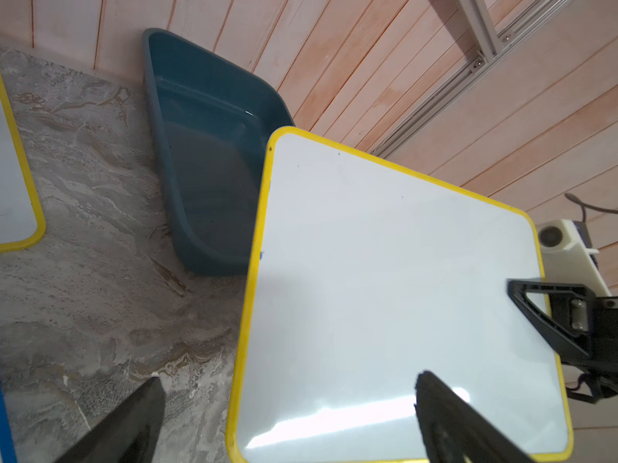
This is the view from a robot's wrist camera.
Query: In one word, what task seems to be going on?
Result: Handling
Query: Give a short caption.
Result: Yellow-edged whiteboard and teal bin
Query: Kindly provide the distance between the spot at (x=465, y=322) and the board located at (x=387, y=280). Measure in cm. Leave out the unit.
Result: 8.2
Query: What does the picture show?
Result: A gripper's-eye view of a yellow-edged white board, with a dark teal bin behind it on a grey marbled surface, beside wood-panelled walls and another gripper at the right.
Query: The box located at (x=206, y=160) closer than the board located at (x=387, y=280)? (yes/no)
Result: No.
